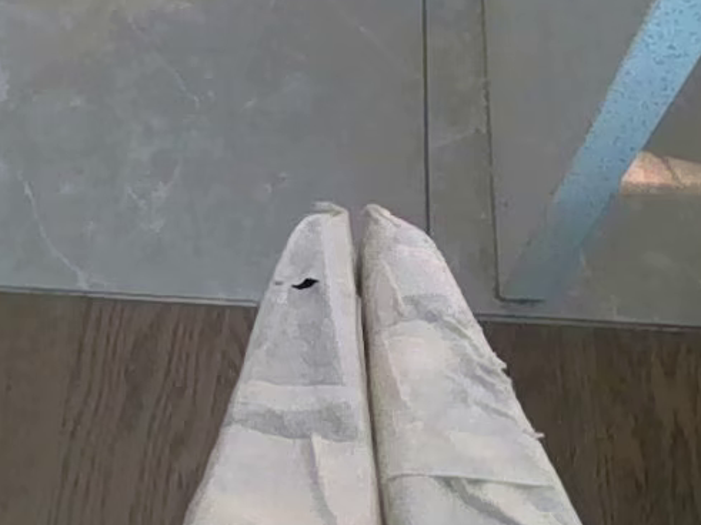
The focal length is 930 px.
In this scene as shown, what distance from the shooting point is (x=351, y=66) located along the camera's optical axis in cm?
92.7

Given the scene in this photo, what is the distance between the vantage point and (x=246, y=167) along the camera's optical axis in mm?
861

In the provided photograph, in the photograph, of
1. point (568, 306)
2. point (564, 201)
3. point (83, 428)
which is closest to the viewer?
point (564, 201)

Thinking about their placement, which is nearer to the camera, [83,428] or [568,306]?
[83,428]

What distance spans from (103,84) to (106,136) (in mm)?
62

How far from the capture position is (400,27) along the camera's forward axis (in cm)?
95.6

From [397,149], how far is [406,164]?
1.9 centimetres

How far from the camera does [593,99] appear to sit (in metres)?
0.595

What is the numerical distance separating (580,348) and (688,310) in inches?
4.20

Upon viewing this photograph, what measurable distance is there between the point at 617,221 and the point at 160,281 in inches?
16.38

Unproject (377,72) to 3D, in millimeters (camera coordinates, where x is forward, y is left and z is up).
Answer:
(928, -23, 187)

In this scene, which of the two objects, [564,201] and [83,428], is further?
[83,428]

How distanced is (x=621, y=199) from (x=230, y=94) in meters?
0.380

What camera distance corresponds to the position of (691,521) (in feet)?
2.459

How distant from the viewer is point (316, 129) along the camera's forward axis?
88.9cm

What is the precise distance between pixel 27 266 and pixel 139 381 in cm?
14.9

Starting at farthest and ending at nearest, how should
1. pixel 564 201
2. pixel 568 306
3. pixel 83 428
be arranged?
pixel 568 306, pixel 83 428, pixel 564 201

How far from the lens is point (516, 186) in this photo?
0.778 metres

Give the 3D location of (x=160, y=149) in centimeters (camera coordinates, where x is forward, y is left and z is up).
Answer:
(86.2, 18.0, 10.6)

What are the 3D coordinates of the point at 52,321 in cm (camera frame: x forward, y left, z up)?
(77.0, 25.6, -5.1)

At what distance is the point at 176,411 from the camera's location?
0.746m

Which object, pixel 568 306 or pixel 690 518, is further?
pixel 568 306

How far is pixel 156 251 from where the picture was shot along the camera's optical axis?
81.1 cm
